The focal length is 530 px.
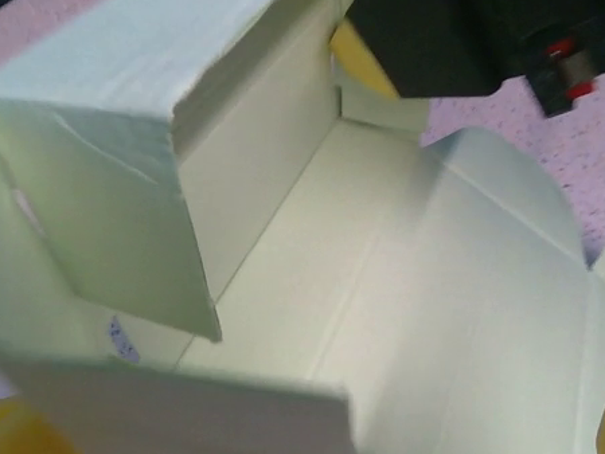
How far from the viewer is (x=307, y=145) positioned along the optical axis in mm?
212

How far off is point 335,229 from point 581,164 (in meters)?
0.203

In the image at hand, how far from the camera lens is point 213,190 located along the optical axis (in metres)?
0.161

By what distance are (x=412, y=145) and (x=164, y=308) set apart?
15.1 cm

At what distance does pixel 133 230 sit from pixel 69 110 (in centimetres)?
2.2

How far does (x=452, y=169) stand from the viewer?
0.223 metres

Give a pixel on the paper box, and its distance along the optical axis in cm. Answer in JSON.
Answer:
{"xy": [413, 310], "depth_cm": 18.4}

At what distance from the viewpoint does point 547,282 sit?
0.217 metres

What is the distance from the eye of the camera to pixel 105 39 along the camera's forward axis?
0.085 metres

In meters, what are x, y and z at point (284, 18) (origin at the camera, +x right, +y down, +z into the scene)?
(-0.006, -0.069, 0.174)

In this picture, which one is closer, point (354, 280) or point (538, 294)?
point (354, 280)

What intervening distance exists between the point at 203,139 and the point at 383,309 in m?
0.084

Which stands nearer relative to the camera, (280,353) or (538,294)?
(280,353)

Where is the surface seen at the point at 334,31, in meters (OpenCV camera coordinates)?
(0.012, -0.075, 0.202)

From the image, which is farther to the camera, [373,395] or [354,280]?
[354,280]

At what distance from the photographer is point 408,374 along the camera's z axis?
0.562ft

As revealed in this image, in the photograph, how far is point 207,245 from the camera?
0.165 meters

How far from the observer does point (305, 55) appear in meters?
0.188
